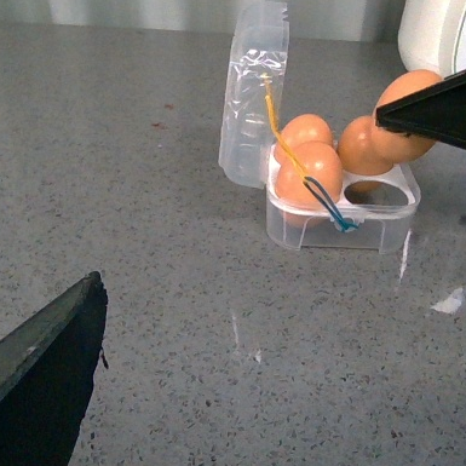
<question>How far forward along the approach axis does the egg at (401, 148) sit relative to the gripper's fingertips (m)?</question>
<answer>0.191 m</answer>
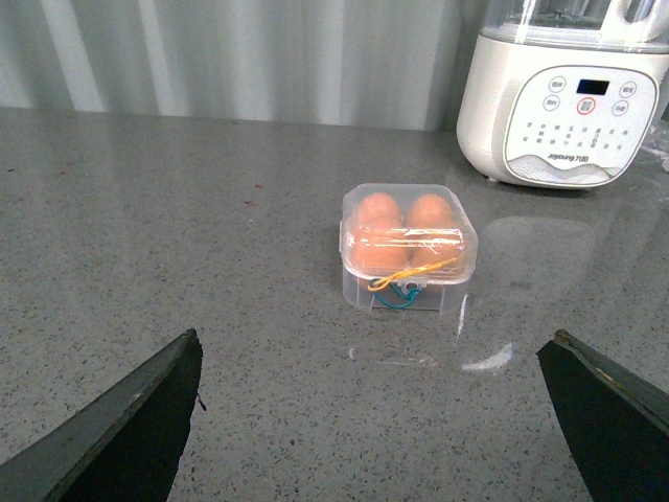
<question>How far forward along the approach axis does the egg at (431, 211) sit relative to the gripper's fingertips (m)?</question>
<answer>0.226 m</answer>
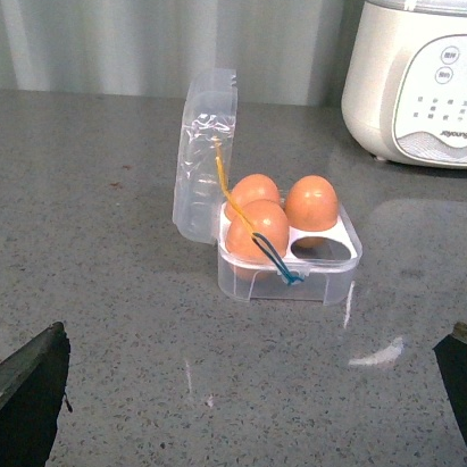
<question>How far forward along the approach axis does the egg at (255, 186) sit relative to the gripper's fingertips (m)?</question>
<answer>0.238 m</answer>
